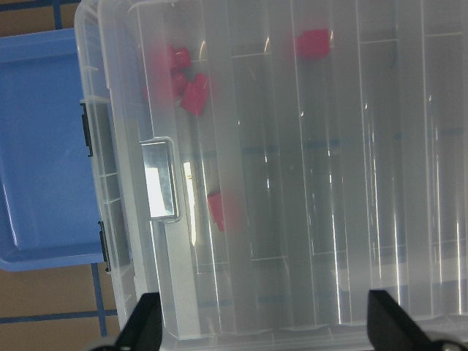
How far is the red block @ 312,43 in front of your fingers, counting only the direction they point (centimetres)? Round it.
17

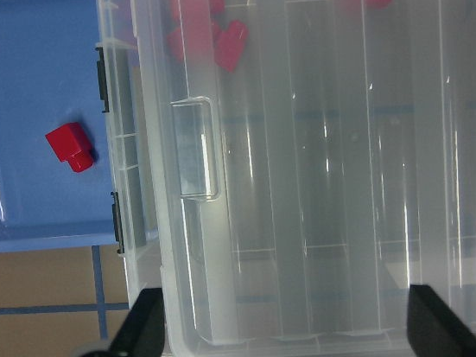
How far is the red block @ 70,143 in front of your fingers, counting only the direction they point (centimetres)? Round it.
31

